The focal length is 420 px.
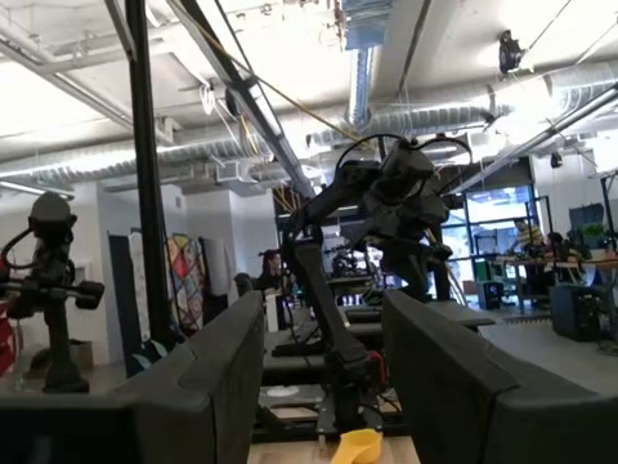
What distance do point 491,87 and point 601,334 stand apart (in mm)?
2801

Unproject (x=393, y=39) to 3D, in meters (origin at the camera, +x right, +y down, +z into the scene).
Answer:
(0.719, -1.652, 3.606)

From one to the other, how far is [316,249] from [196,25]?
1.31 metres

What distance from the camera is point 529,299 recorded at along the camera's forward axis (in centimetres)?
578.6

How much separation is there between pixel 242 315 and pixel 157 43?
321.7 centimetres

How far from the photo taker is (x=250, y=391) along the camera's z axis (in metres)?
0.09

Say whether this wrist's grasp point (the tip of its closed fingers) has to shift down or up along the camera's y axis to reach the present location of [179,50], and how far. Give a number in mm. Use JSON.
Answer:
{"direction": "up", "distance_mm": 1339}

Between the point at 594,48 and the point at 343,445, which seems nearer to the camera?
the point at 343,445

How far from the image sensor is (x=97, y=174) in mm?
4853

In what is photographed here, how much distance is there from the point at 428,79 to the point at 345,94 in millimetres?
876

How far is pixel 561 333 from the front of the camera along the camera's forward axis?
478.5cm

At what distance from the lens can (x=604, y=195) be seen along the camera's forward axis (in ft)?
16.53

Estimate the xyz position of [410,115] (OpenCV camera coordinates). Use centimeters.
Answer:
(104.8, -121.7, 440.8)

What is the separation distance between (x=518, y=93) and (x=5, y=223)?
6036 millimetres

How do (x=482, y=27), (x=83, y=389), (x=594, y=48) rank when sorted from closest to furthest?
(x=83, y=389)
(x=482, y=27)
(x=594, y=48)

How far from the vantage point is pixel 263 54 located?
11.070 feet

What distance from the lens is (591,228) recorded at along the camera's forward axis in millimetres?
4814

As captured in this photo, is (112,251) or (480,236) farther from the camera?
(480,236)

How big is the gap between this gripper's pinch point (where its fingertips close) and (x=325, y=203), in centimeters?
70.0

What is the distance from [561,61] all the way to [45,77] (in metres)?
4.70

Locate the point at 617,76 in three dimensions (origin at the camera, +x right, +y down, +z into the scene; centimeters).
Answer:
(302.4, -152.5, 423.3)

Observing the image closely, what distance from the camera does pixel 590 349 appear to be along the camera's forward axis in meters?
4.10

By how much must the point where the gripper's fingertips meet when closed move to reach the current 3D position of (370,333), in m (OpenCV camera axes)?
(0.157, 0.251, 1.010)

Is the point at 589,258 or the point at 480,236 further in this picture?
the point at 480,236

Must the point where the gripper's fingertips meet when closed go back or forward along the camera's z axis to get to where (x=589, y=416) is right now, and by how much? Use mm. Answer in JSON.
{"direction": "back", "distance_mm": 64}

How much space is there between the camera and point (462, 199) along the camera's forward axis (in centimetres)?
589.7

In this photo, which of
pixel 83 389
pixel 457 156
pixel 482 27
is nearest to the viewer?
pixel 83 389
